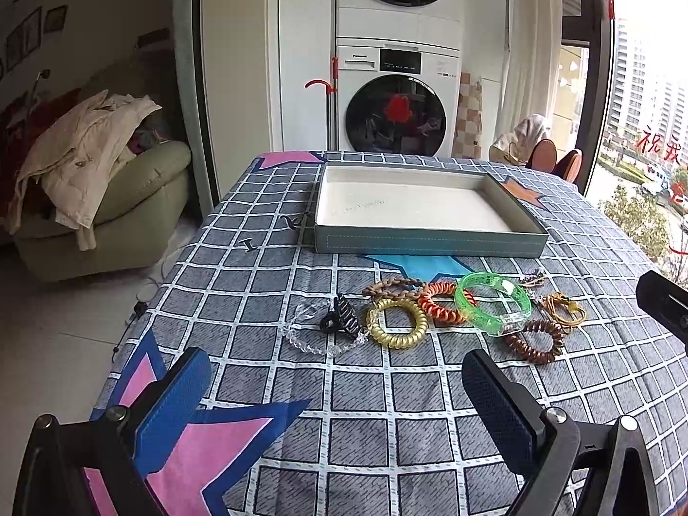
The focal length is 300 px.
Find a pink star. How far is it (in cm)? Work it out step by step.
Position in the image: (270, 160)
Edges: (259, 162), (318, 155)
Apparent size = √((318 − 259)² + (162 − 155)²) = 59 px
Actual size ≈ 12.5 cm
Depth = focal length × actual size / apparent size = 300 × 12.5 / 59 = 63.6 cm
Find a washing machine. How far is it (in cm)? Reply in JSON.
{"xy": [397, 92], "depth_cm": 121.4}
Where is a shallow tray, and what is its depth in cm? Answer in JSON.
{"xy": [424, 210], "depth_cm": 40.7}
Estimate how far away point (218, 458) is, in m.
0.154
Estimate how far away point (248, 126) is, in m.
1.060
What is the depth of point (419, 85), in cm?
119.1
